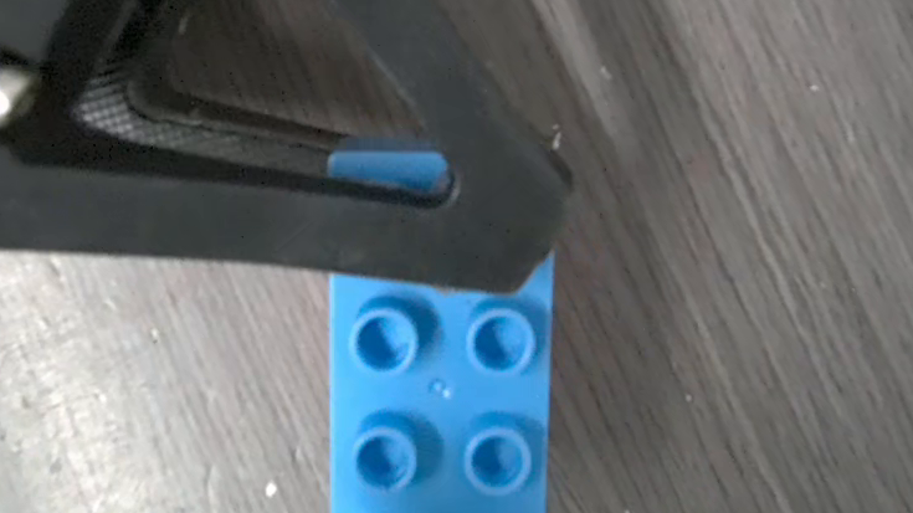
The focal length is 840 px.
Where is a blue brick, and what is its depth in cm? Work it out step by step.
Pixel: (439, 399)
Opposite edges: (331, 433), (547, 433)
Size in the image = 547 − 331 = 216 px
Physical size ≈ 3.1 cm
Distance = focal length × physical size ÷ size in the image = 840 × 3.1 ÷ 216 = 12.1 cm
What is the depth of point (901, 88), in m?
0.155
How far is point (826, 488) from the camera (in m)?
0.155
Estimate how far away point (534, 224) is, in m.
0.106
